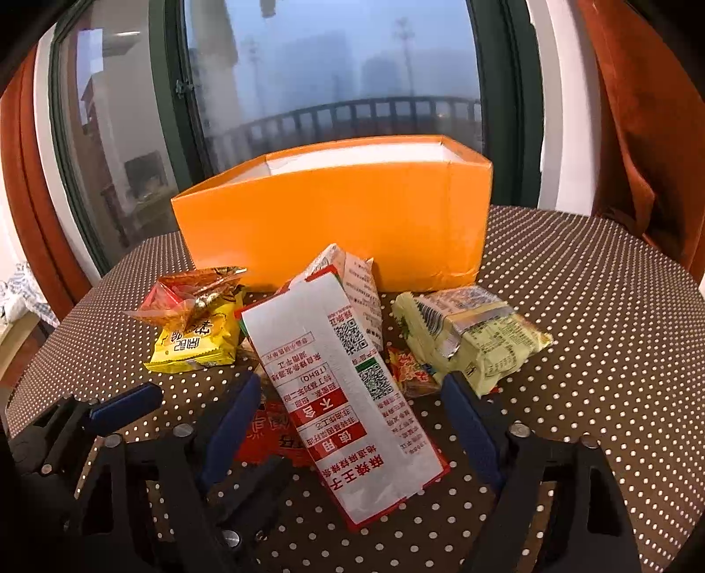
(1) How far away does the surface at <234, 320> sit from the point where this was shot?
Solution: Approx. 0.222 meters
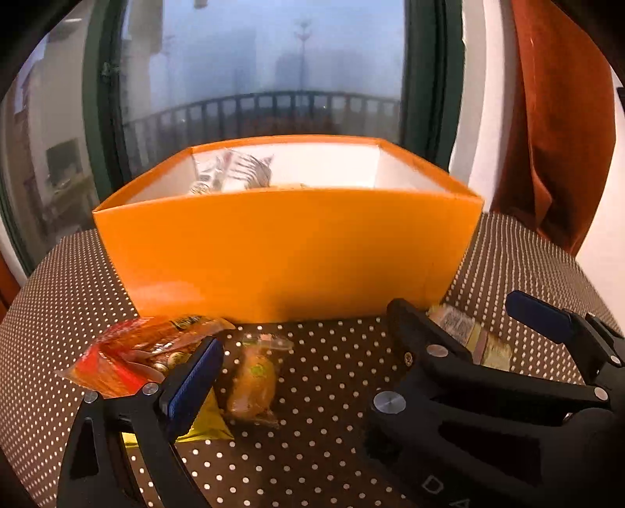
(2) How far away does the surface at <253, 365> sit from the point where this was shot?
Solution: Approx. 0.159 meters
